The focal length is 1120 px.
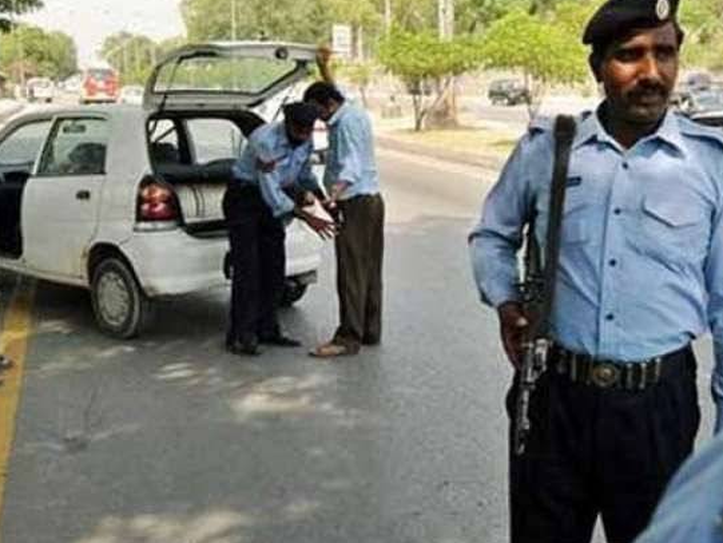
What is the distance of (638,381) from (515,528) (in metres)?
0.50

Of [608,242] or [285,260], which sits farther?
[285,260]

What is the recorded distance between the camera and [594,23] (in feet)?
8.51

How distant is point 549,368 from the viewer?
2.68 meters

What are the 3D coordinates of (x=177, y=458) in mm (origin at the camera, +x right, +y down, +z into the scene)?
(-812, 821, 4915)

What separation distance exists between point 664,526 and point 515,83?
51306 mm

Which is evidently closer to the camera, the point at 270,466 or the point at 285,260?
the point at 270,466

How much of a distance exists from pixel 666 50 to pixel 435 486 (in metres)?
2.46

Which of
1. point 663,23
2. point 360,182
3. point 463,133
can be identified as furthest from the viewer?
point 463,133

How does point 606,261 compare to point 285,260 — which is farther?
point 285,260

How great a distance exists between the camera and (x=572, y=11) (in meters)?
26.1

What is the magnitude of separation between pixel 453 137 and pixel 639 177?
25397 mm

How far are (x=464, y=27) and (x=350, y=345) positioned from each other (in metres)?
62.2

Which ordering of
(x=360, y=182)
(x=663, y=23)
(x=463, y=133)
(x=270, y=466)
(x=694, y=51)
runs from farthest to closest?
(x=694, y=51) → (x=463, y=133) → (x=360, y=182) → (x=270, y=466) → (x=663, y=23)

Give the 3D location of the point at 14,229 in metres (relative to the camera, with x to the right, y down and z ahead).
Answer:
(-2.56, -0.31, 8.19)

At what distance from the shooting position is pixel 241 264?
6.77 m

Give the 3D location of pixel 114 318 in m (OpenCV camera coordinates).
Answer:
(-1.59, 0.31, 7.19)

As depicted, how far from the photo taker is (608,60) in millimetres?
2576

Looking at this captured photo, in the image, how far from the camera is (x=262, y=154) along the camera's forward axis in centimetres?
662

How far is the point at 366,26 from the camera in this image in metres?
51.1

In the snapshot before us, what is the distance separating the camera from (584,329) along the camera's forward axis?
104 inches

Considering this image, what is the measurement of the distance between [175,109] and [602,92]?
16.5 ft

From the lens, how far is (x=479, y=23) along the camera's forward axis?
6581 centimetres
